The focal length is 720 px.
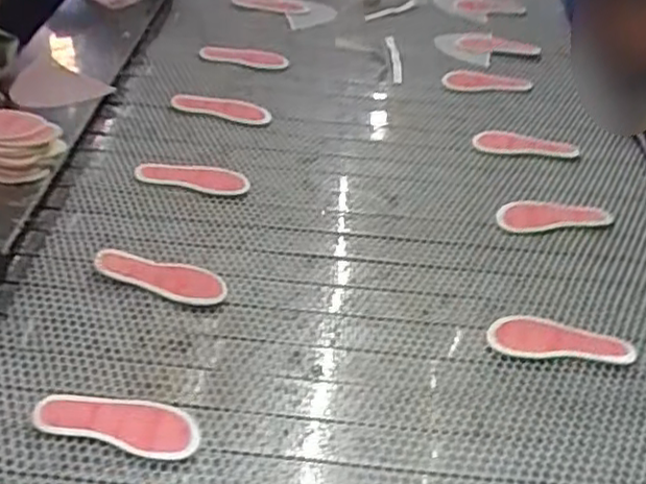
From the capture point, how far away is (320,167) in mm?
1368

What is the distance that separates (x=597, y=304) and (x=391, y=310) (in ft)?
1.088

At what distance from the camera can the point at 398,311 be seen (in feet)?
3.731

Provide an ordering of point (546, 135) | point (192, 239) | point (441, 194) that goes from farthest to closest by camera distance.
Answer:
point (546, 135), point (441, 194), point (192, 239)

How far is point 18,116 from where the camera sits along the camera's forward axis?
1199mm

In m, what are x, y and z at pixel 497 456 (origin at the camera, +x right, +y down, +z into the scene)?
(0.233, 0.287, 0.963)

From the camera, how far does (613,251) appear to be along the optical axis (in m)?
1.252

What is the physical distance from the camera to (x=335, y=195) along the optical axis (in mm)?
1314

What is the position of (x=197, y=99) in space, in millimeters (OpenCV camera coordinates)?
(-250, -284, 1421)

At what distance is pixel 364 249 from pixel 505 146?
0.422 meters

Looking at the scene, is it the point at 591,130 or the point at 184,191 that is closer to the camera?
the point at 184,191

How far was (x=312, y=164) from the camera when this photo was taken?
136.2 centimetres

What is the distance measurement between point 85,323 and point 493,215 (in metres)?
0.734

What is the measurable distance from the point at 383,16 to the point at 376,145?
393mm

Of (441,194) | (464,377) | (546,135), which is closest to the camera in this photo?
(464,377)

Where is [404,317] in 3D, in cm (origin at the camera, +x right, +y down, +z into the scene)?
(12.8, 11.9, 112.9)

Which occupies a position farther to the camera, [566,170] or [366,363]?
[566,170]

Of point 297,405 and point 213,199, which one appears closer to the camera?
point 297,405

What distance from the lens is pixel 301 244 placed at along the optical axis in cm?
124.3

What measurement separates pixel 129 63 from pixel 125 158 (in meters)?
0.195

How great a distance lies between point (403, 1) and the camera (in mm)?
1781

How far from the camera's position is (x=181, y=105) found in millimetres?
1466

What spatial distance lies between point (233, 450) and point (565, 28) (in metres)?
1.869
